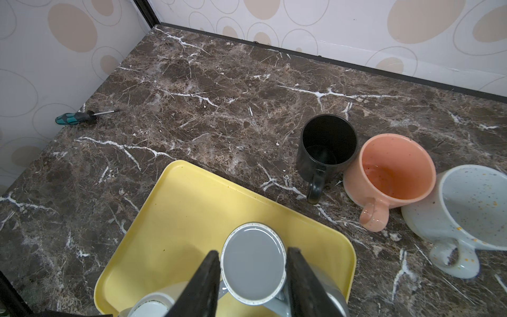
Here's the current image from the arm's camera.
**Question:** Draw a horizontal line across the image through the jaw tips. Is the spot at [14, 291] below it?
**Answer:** yes

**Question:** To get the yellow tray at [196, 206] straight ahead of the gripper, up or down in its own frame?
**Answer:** down

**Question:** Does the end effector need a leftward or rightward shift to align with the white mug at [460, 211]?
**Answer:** right

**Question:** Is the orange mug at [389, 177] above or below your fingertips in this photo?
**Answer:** above

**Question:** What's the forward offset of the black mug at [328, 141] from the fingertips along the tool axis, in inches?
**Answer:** 9.5 inches

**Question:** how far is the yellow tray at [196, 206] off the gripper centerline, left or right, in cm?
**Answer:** left: 10.8 centimetres

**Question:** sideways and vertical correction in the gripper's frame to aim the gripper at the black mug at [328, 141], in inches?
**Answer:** right: 5.6 inches / down: 1.4 inches

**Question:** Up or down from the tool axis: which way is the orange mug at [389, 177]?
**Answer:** down

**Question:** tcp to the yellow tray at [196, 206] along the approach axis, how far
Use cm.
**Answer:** 20.8 centimetres

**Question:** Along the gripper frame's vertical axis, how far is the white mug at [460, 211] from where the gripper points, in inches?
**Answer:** down: 4.3 inches

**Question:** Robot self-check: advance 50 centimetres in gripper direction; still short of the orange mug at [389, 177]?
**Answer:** no

